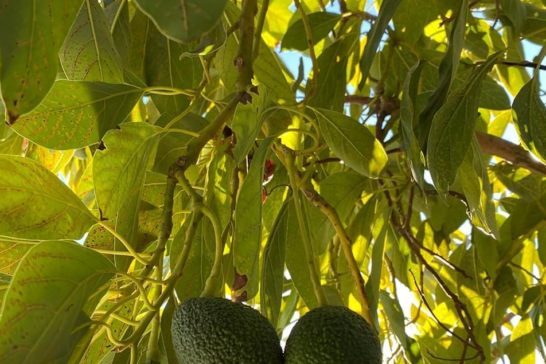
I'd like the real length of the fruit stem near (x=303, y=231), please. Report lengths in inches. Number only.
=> 4.8
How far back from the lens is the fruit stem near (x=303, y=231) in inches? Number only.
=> 33.8
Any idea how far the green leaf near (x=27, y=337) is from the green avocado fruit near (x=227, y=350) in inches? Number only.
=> 7.2
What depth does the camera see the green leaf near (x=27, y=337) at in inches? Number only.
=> 23.8
